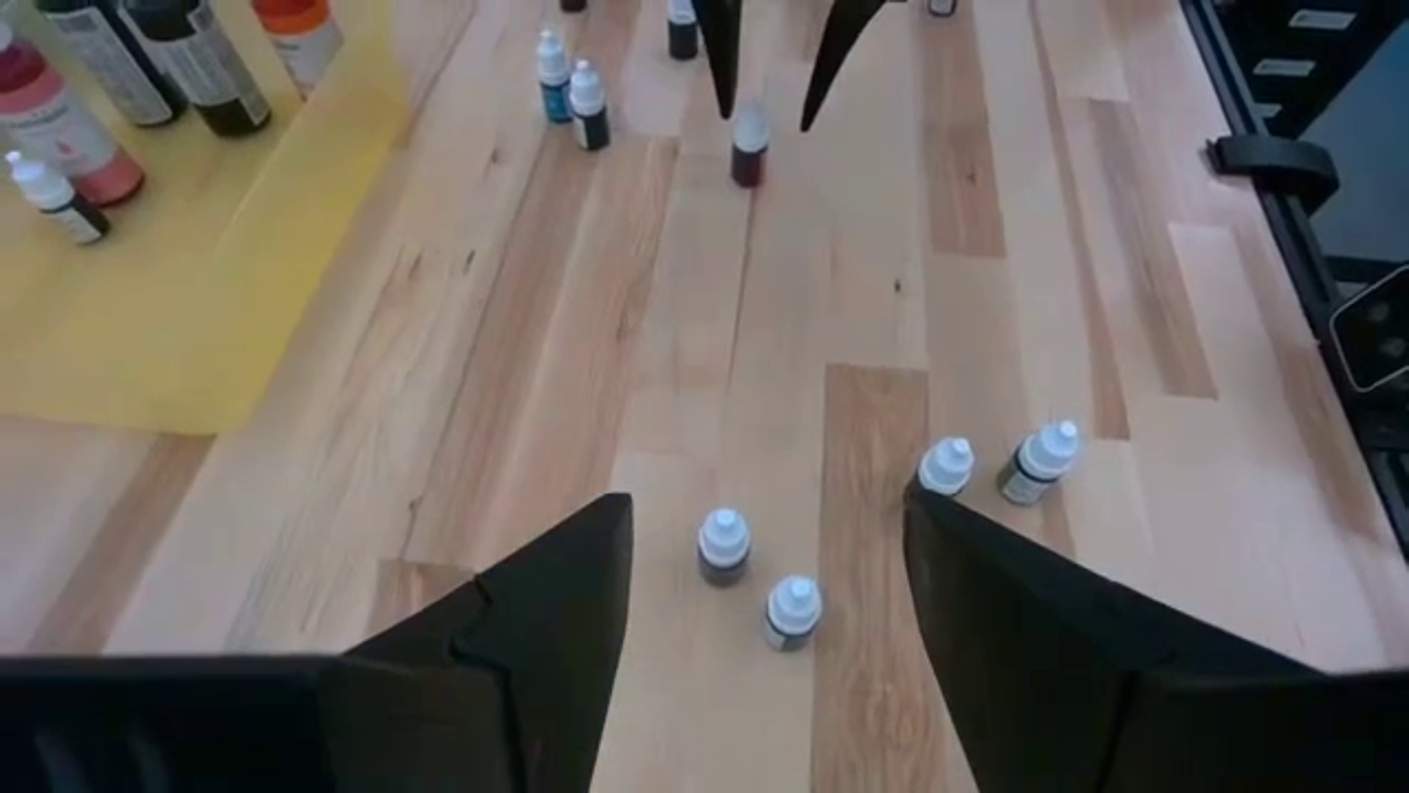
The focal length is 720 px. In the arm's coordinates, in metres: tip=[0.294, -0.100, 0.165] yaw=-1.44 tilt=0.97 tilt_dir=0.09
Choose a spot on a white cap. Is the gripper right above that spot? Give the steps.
White cap: at (727, 527)
Spot straight below the gripper: (715, 741)
Gap right in the image ≈ 0.002 m
Gap up in the image ≈ 0.059 m
Image right, in the arm's axes = (cos(yaw), sin(yaw)) = (cos(-1.44), sin(-1.44)) = (0.130, -0.991)
Image up, in the arm's axes = (-sin(yaw), cos(yaw)) = (0.991, 0.130)
Move = gap right · image right + gap up · image up = 0.002 · (0.130, -0.991) + 0.059 · (0.991, 0.130) = (0.059, 0.006) m
Goal = tip + move = (0.294, -0.100) + (0.059, 0.006) = (0.353, -0.094) m
Length of the move = √(0.059² + 0.006²) = 0.059 m
Lined up (within 0.02 m)? 0.059 ≥ 0.02, so no
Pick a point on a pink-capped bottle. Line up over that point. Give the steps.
Pink-capped bottle: at (51, 124)
Spot straight below the gripper: (715, 741)
Gap right in the image ≈ -0.316 m
Gap up in the image ≈ 0.256 m
Image right, in the arm's axes = (cos(yaw), sin(yaw)) = (cos(-1.44), sin(-1.44)) = (0.130, -0.991)
Image up, in the arm's axes = (-sin(yaw), cos(yaw)) = (0.991, 0.130)
Move = gap right · image right + gap up · image up = -0.316 · (0.130, -0.991) + 0.256 · (0.991, 0.130) = (0.213, 0.346) m
Goal = tip + move = (0.294, -0.100) + (0.213, 0.346) = (0.507, 0.246) m
Length of the move = √(0.213² + 0.346²) = 0.406 m
Lined up already (within 0.02 m)? 0.406 ≥ 0.02, so no
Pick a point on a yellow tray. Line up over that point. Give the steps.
Yellow tray: at (148, 318)
Spot straight below the gripper: (715, 741)
Gap right in the image ≈ -0.273 m
Gap up in the image ≈ 0.185 m
Image right, in the arm's axes = (cos(yaw), sin(yaw)) = (cos(-1.44), sin(-1.44)) = (0.130, -0.991)
Image up, in the arm's axes = (-sin(yaw), cos(yaw)) = (0.991, 0.130)
Move = gap right · image right + gap up · image up = -0.273 · (0.130, -0.991) + 0.185 · (0.991, 0.130) = (0.148, 0.295) m
Goal = tip + move = (0.294, -0.100) + (0.148, 0.295) = (0.442, 0.195) m
Length of the move = √(0.148² + 0.295²) = 0.330 m
Lined up already (within 0.02 m)? 0.330 ≥ 0.02, so no
